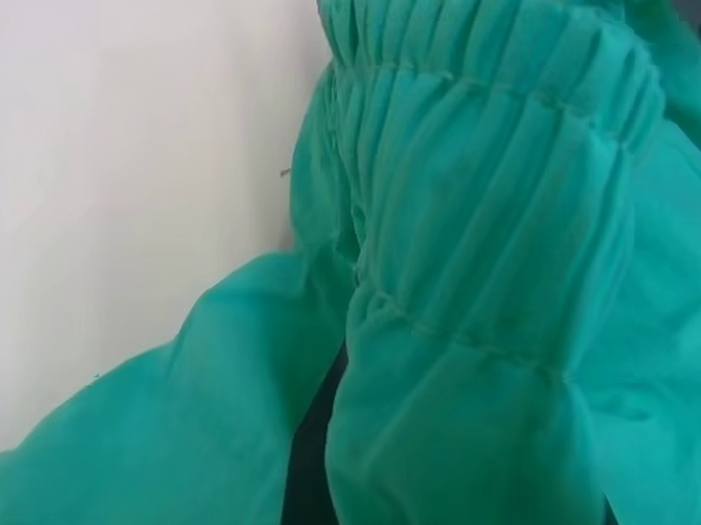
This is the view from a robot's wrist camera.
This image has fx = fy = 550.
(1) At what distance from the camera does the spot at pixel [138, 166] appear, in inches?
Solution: 8.0 inches
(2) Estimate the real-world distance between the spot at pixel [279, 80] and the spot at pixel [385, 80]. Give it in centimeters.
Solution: 17.0 centimeters
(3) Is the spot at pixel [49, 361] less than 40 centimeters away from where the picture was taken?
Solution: yes
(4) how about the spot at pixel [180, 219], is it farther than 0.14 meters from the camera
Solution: yes
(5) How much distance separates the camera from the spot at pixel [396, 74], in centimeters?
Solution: 6.6 centimeters
